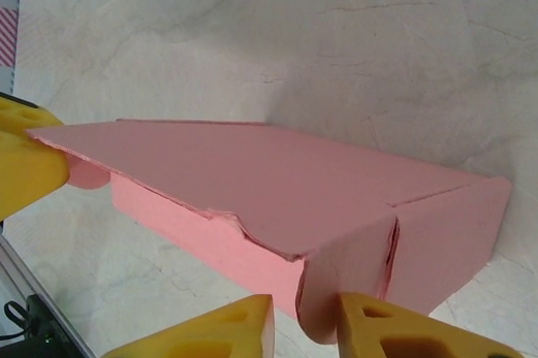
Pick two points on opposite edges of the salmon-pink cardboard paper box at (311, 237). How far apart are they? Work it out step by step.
Physical span ≈ 17.3 cm
Opposite edges: (71, 183), (474, 274)
Span in the image = √((474 - 71)² + (274 - 183)²) = 413 px
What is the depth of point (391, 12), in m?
0.213
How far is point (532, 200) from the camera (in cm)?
17.3
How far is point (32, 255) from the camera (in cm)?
55.9
